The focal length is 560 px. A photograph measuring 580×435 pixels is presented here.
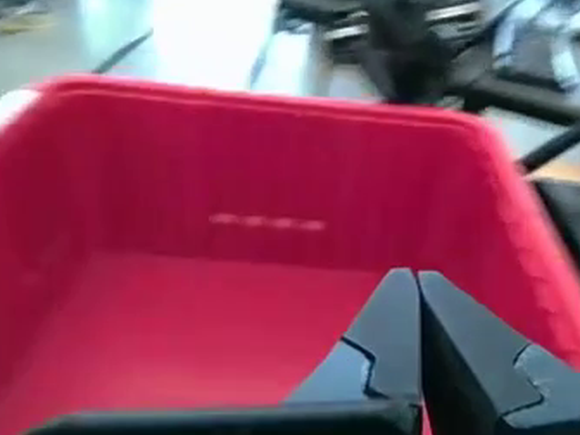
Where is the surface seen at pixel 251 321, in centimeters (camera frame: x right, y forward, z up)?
(-3.6, 56.9, -10.3)

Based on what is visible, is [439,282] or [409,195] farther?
[409,195]

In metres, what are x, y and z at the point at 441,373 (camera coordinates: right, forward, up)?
(0.023, 0.084, -0.024)

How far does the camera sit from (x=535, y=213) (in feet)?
1.301

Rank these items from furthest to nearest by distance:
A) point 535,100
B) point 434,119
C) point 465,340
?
point 535,100
point 434,119
point 465,340

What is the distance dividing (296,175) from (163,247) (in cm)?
17.3

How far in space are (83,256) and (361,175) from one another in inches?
11.63

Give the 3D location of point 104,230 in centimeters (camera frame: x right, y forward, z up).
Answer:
(-19.3, 62.1, -1.3)

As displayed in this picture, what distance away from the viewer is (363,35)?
0.634 meters

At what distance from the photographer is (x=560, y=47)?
1173mm

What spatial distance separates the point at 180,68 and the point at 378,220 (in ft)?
9.184

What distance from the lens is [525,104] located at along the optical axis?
3.216 feet

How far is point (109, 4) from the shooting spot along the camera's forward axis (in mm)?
4006

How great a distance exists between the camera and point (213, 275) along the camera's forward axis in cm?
62.0

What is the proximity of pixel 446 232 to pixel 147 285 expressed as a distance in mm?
314

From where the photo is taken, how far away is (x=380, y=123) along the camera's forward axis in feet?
1.756

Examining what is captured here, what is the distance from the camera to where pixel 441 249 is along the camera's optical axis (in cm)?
58.1

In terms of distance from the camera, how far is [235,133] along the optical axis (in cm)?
55.5

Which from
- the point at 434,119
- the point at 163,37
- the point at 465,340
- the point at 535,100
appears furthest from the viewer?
the point at 163,37

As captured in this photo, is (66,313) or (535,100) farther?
(535,100)

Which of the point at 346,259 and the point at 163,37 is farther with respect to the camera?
the point at 163,37

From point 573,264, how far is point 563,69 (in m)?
0.607

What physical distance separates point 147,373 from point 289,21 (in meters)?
0.913
